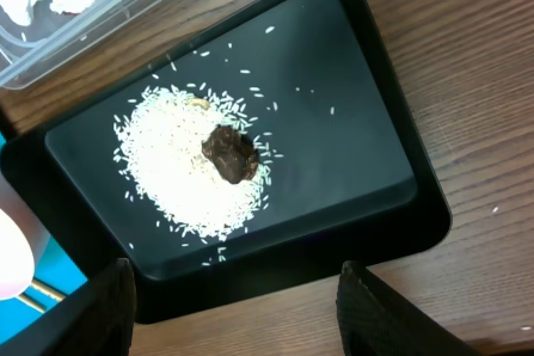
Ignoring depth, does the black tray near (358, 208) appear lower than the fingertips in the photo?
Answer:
no
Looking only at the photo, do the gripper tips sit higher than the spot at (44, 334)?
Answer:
yes
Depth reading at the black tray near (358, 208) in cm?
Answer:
28.8 cm
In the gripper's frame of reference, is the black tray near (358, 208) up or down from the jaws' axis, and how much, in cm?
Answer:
down 9.5 cm
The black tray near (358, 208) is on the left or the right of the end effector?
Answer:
right
